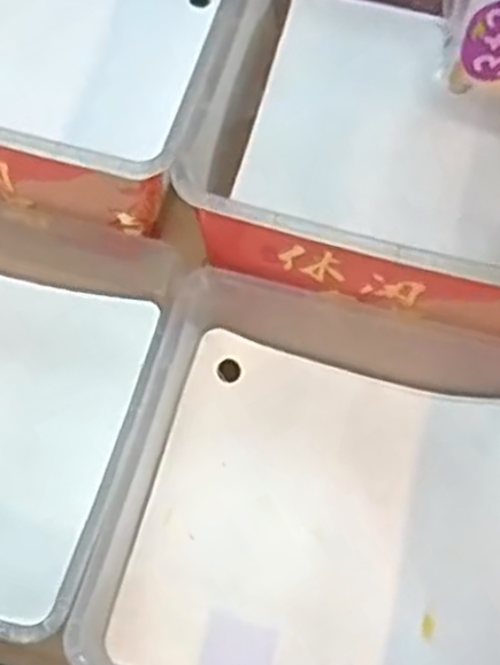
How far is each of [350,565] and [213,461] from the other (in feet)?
0.41

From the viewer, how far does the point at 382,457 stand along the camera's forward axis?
611 millimetres

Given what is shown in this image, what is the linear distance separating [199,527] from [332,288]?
0.20 meters

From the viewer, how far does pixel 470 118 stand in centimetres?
66.3

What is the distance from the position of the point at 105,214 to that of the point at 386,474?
0.919ft

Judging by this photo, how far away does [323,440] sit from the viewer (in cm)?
61.7

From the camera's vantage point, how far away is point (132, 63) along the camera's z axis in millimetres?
702

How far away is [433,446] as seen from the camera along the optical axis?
61.3 cm

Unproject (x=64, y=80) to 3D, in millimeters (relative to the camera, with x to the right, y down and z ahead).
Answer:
(-151, -201, 681)

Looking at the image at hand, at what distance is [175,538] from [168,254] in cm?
20.9

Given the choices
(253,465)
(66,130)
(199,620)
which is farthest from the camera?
(66,130)

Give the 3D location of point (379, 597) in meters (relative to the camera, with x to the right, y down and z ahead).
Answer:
(0.091, 0.188, 0.567)

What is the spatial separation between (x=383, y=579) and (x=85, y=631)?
0.717 ft

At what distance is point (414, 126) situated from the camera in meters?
0.65

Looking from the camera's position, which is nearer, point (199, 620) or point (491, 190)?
point (199, 620)

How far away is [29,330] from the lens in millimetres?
656

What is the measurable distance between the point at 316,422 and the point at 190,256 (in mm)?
160

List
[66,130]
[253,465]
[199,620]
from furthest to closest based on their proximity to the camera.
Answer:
[66,130], [253,465], [199,620]

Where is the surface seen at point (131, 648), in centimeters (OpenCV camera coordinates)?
(-8.0, 21.4, 52.8)

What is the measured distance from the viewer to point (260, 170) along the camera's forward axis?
0.64 meters

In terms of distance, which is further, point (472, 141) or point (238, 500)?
point (472, 141)

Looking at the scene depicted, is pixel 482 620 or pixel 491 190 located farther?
pixel 491 190

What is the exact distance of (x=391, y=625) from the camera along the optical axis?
557mm
